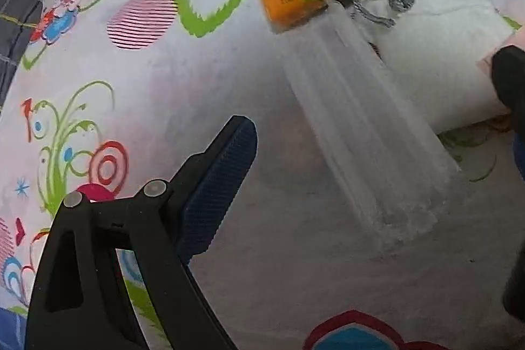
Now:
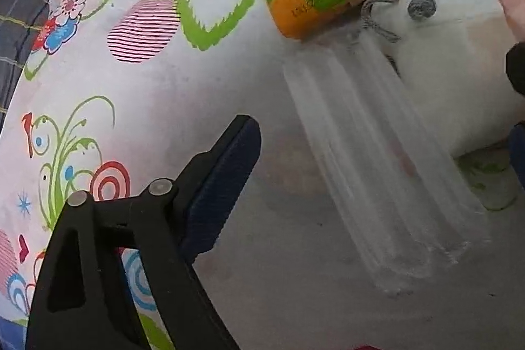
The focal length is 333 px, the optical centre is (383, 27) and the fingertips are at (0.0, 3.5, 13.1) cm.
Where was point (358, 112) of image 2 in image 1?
[346, 93]
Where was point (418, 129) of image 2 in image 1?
[401, 109]
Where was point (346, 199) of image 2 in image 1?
[335, 168]
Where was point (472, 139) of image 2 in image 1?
[452, 118]
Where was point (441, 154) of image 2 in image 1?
[420, 127]
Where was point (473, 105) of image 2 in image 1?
[452, 88]
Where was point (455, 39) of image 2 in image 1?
[435, 29]
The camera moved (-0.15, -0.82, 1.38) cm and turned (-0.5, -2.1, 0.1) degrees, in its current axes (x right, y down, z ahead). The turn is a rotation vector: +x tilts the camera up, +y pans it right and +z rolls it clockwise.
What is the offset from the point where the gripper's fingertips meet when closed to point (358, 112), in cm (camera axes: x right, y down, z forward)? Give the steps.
Same point in image 1: (346, 93)
Lens distortion: too large to triangulate
Depth: about 13.8 cm
Right of the camera = (x - centre x) * depth / focal length = (358 - 383) * 13.8 / 333 = -1.0 cm
Down from the camera = (y - centre y) * depth / focal length = (112 - 27) * 13.8 / 333 = 3.5 cm
From the fingertips = (right, down, depth) - fingertips = (-1.0, 3.5, 13.8) - (0.0, 3.5, 13.1) = (-1.0, 0.0, 0.7) cm
Between the fingers? maybe
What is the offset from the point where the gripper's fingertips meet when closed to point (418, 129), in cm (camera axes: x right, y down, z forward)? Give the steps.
Same point in image 1: (401, 109)
Lens distortion: too large to triangulate
Depth: about 12.8 cm
Right of the camera: about 1.4 cm
Down from the camera: about 4.1 cm
From the fingertips = (right, down, depth) - fingertips = (1.4, 4.1, 12.8) - (0.0, 3.5, 13.1) = (1.4, 0.6, -0.3) cm
Between the fingers? yes
